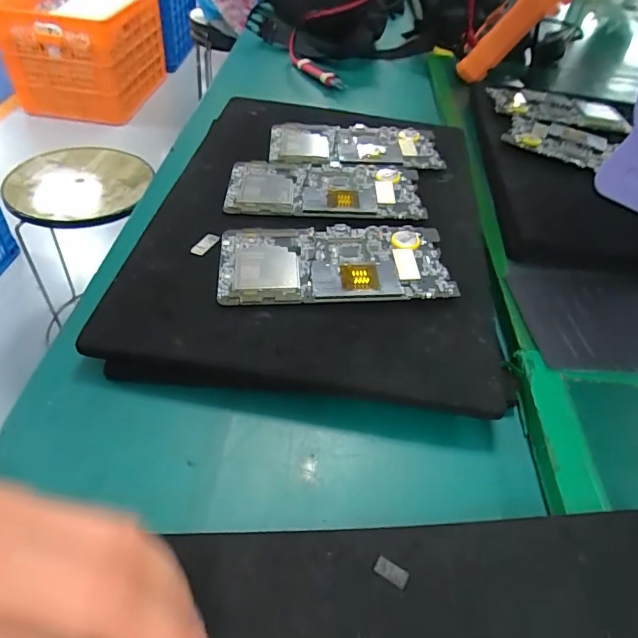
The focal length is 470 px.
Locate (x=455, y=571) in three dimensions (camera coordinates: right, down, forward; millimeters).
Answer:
(61, 113, 210)

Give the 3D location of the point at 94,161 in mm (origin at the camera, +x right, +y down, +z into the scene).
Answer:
(-496, -347, 1038)

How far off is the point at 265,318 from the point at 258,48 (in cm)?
60.1

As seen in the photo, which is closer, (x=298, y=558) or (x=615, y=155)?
(x=298, y=558)

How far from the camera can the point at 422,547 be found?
21.8 centimetres

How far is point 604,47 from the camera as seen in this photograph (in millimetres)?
1140

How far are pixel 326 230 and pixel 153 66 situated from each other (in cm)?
235.4

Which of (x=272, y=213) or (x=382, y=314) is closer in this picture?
(x=382, y=314)

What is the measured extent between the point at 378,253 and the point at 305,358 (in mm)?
103

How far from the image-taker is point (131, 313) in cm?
29.2

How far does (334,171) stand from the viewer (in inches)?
15.71

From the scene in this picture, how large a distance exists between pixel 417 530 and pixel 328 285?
0.15 meters

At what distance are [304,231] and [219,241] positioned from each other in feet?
0.20

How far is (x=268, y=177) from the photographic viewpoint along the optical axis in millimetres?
388

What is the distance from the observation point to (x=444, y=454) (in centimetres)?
27.5

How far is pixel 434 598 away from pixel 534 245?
26.8 centimetres

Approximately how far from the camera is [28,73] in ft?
6.37

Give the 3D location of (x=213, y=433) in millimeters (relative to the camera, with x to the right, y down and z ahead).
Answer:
(-63, 68, 282)

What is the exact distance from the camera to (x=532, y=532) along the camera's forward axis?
22.0cm

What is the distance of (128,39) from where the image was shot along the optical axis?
6.748 feet

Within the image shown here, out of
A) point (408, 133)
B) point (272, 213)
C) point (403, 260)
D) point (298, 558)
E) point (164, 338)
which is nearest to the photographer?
point (298, 558)

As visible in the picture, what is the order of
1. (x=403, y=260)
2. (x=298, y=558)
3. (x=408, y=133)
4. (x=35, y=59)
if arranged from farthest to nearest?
(x=35, y=59)
(x=408, y=133)
(x=403, y=260)
(x=298, y=558)

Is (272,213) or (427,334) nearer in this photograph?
(427,334)
